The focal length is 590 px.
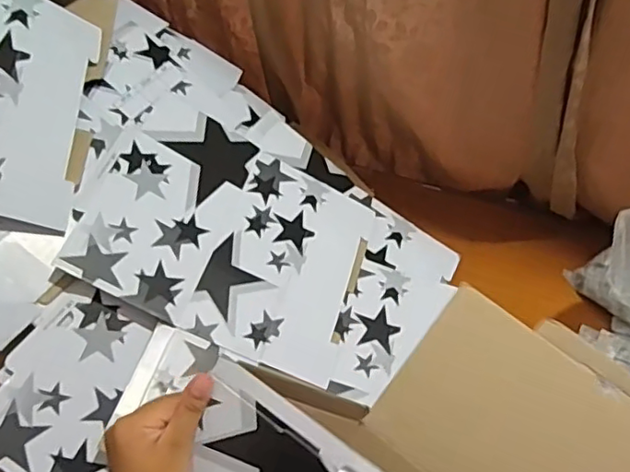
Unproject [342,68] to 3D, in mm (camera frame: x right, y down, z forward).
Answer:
(39, -239, 835)

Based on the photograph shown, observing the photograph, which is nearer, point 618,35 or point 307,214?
point 618,35

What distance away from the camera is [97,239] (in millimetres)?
629

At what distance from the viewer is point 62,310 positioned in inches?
24.01

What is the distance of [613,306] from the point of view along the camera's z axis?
73.6 cm

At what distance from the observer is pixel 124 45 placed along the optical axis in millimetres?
749

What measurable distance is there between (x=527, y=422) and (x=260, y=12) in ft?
2.113

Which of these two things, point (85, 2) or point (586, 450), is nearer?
point (586, 450)

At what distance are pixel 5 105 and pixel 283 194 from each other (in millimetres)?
334

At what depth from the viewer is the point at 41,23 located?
66.4cm

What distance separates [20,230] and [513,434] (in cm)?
51.9

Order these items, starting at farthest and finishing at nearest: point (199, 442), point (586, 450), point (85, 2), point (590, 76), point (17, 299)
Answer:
point (85, 2)
point (590, 76)
point (17, 299)
point (586, 450)
point (199, 442)

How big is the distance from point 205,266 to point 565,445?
411 millimetres

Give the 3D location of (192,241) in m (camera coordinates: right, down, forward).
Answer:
(-0.144, 0.006, 0.686)

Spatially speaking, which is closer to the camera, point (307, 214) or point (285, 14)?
point (307, 214)

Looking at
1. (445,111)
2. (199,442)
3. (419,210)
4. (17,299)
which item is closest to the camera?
(199,442)

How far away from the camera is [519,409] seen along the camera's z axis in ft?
1.570

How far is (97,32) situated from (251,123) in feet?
0.734

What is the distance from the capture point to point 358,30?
0.747 metres

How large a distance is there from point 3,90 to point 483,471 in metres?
0.600

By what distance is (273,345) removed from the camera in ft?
2.192

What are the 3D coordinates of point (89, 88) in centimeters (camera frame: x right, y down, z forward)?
(-26.9, -17.7, 70.0)

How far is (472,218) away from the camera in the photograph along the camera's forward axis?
98.7 centimetres
